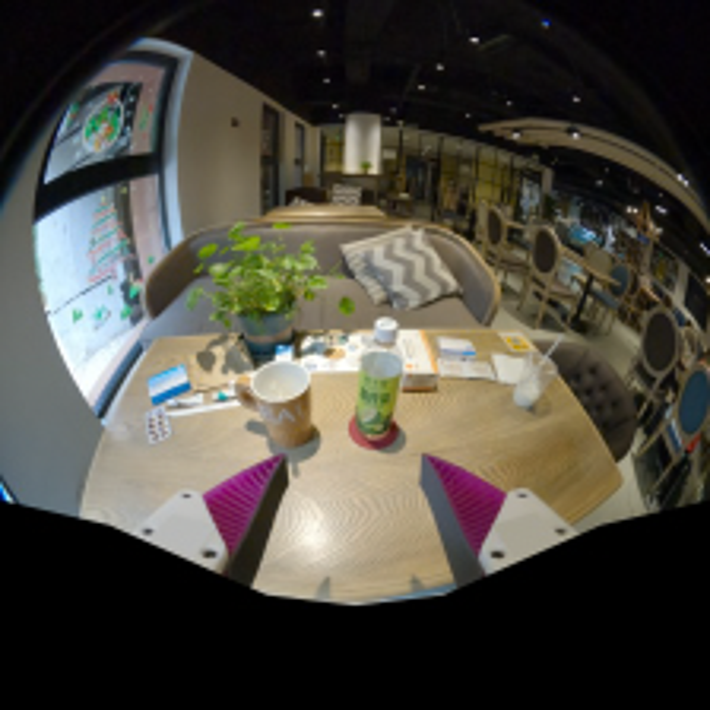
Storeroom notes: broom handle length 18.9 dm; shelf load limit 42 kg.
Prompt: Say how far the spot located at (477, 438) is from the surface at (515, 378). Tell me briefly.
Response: About 241 millimeters.

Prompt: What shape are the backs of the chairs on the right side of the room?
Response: Oval

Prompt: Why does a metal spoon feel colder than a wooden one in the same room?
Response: Metal conducts heat away from your hand faster than wood does.

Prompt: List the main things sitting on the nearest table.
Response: Potted plant, mug, bottle, coaster, boxes, pill blister pack, cup with a straw

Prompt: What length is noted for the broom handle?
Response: 18.9 dm

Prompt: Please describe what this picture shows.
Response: A two-fingered gripper with purple pads reaches over a wooden café table holding a mug, a green-labelled bottle, a potted plant and other small items, with a sofa behind it.

